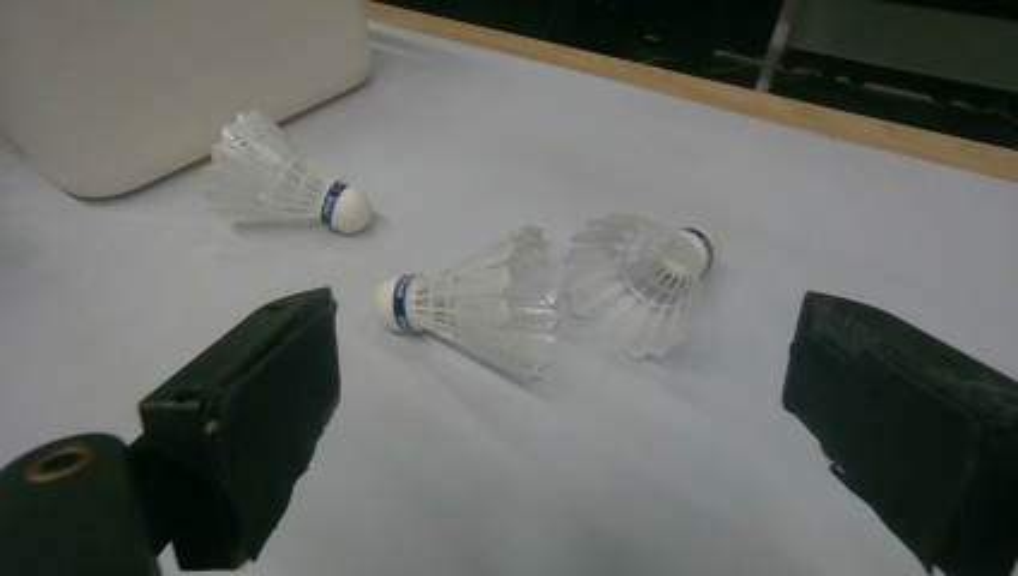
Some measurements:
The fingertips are 106mm off the table.
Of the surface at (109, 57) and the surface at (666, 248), the surface at (109, 57) is higher.
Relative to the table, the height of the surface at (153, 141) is 30mm.
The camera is 191mm above the table.
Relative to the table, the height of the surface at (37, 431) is 0mm.
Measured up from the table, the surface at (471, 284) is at 47mm.
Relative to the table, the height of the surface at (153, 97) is 54mm.
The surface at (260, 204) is 25mm above the table.
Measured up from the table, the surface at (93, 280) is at 0mm.
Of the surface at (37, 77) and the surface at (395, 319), the surface at (395, 319) is lower.
